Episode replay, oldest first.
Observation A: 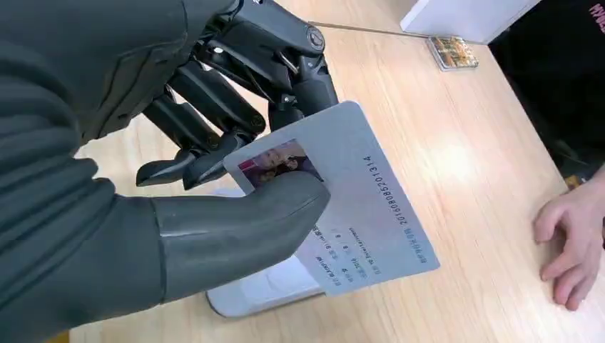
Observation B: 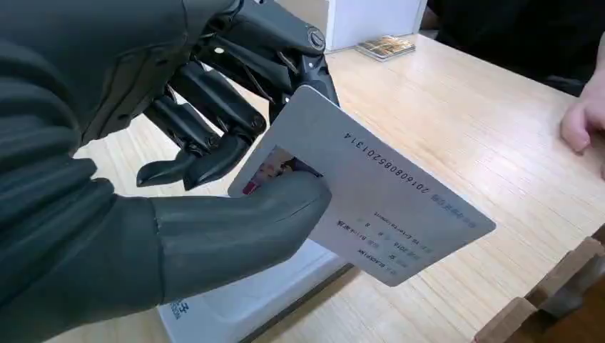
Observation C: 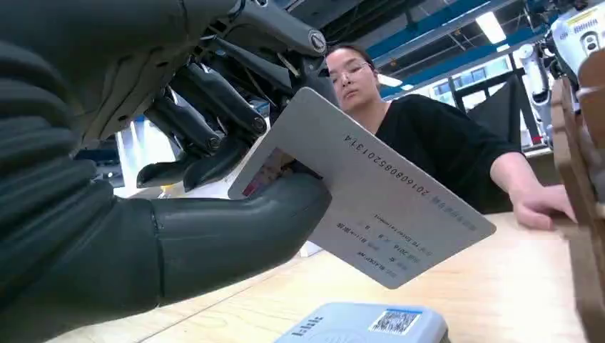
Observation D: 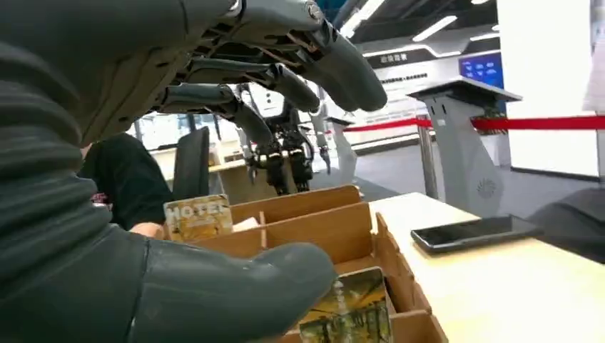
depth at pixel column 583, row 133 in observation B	331 millimeters
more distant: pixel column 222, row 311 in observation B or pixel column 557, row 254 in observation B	pixel column 557, row 254 in observation B
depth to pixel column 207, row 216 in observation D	278 millimeters
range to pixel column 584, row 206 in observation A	409 millimeters
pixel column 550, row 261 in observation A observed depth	393 millimeters
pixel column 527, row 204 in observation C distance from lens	415 millimeters
